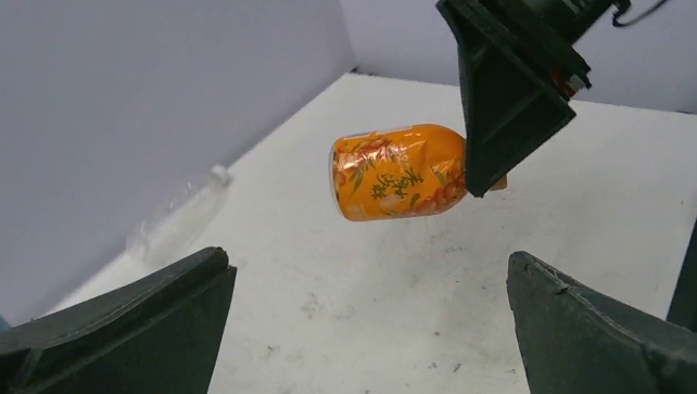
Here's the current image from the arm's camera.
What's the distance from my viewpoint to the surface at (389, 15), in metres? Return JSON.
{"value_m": 0.933}
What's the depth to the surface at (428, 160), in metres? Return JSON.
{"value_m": 0.302}
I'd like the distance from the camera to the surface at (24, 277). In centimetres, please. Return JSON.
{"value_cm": 65.6}
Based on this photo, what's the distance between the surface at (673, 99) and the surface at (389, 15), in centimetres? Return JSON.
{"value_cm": 53.0}
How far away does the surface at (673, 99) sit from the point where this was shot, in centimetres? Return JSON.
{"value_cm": 69.0}
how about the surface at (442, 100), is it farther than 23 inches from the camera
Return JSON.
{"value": true}
